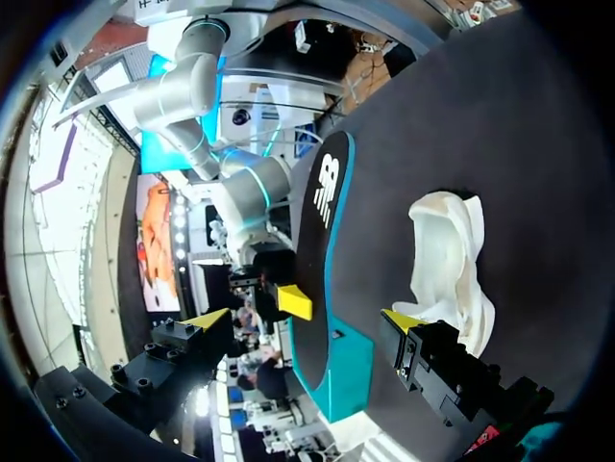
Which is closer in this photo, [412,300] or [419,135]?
[419,135]

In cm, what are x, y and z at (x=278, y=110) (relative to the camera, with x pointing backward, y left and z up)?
(-194.3, 30.9, 139.3)

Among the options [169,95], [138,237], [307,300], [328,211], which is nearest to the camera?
[328,211]

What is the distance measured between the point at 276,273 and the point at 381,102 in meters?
0.442

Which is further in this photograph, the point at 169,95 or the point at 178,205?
the point at 178,205

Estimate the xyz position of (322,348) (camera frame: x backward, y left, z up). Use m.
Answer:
(-0.162, -0.015, -0.101)

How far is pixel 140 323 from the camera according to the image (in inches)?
149.85

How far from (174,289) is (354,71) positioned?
20.477ft

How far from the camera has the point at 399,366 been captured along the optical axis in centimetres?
7.3

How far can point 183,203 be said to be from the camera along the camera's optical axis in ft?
17.142

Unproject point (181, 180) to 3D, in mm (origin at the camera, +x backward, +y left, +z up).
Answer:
(-4923, 3597, 1588)

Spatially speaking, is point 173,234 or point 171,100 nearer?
point 171,100

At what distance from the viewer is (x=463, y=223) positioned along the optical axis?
19.6 centimetres

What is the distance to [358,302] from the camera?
0.549 m

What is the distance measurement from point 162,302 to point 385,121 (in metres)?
6.429

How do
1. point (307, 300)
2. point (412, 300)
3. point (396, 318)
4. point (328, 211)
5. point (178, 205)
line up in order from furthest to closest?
point (178, 205)
point (412, 300)
point (307, 300)
point (328, 211)
point (396, 318)

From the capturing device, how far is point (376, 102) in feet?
1.308

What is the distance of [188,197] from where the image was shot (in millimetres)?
5273

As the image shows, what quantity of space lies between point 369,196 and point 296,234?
22.79 inches

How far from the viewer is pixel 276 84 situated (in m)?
1.533

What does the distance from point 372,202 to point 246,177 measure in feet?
0.975

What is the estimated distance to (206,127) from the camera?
1.247 m

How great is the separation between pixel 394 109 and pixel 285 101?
172.2 centimetres
